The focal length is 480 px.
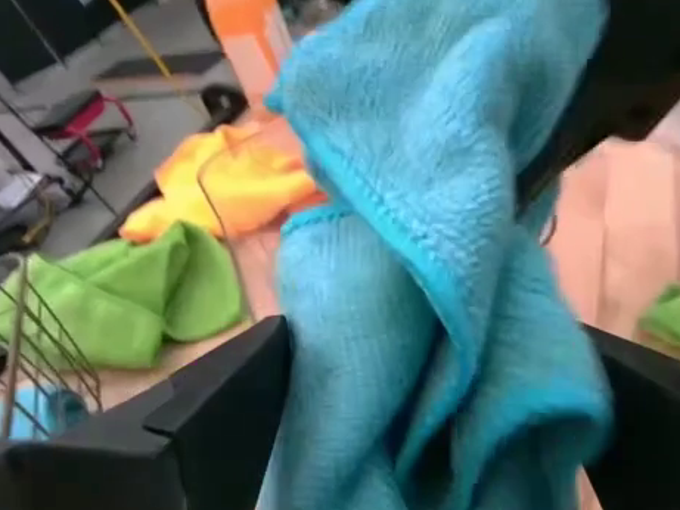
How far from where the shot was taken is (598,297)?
0.32 metres

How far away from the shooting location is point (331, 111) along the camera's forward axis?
9.7cm

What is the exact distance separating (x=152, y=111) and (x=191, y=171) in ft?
10.93

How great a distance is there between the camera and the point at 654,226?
34.4cm

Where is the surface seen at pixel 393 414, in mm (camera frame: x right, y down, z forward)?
(10, 31, 91)

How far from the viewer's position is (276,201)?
0.48 m

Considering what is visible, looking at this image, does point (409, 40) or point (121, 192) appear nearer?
point (409, 40)

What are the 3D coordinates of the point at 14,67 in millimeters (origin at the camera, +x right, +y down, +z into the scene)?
(-2865, -1655, 4342)

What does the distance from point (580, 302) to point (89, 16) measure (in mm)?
5967

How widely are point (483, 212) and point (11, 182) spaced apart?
11.243ft

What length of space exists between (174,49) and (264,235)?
470.3 centimetres

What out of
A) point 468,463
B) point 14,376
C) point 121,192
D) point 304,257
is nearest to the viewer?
point 468,463

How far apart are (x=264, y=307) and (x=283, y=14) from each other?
404 mm

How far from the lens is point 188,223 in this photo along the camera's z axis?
47.7cm

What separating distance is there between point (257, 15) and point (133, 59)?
4.75m

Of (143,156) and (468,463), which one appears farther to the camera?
(143,156)

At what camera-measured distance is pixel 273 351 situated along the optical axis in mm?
93

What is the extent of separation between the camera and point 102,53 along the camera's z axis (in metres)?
5.18

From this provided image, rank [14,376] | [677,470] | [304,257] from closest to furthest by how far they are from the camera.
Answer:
[677,470] < [304,257] < [14,376]

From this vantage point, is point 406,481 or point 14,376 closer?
point 406,481

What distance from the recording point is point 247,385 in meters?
0.08

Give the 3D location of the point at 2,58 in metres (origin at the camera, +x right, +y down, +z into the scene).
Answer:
(-2.900, -1.693, 4.248)

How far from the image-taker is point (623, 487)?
7.4 cm
